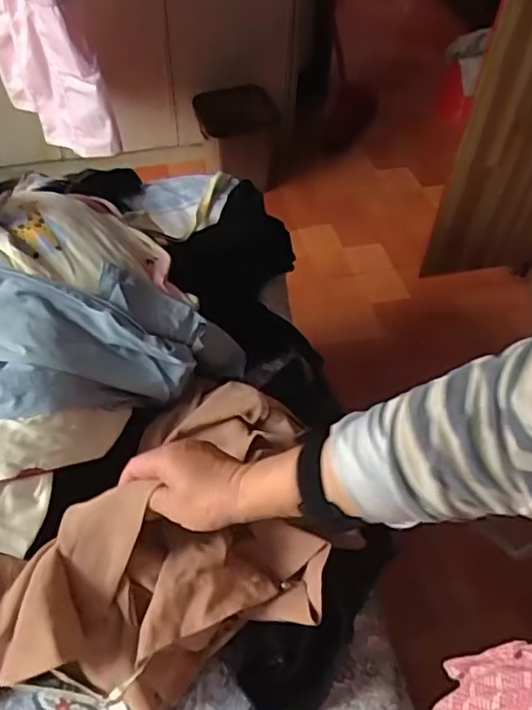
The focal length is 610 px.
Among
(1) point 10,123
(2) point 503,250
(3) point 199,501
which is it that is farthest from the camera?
(1) point 10,123

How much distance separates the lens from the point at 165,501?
52.1 centimetres

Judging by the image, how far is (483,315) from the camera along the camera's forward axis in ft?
5.506

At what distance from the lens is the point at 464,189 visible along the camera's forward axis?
1388 millimetres

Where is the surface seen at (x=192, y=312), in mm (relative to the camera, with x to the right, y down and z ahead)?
(-85, -50, 703)

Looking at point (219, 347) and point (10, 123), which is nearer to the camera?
point (219, 347)

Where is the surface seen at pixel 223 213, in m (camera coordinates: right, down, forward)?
(-0.072, -0.238, 1.019)

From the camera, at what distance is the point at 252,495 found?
0.486 meters

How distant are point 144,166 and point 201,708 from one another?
1.670 m

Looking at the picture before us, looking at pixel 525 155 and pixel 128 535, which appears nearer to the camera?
pixel 128 535

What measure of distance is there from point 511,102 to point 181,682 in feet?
3.787

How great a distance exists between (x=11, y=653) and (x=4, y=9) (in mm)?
1258

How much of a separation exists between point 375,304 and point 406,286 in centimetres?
10.7

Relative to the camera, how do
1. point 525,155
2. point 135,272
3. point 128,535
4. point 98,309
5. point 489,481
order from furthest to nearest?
point 525,155
point 135,272
point 98,309
point 128,535
point 489,481

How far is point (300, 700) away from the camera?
0.594 m

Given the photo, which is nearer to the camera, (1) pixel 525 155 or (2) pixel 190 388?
(2) pixel 190 388

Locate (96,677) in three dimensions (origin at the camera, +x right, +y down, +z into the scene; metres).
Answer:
(-0.157, 0.299, 0.576)

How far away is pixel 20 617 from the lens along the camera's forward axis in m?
0.536

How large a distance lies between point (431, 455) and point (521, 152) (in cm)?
113.6

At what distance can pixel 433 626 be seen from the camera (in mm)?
1153

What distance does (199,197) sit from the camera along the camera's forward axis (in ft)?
3.436

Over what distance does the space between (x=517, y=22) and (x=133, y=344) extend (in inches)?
35.20

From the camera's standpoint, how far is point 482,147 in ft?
4.248
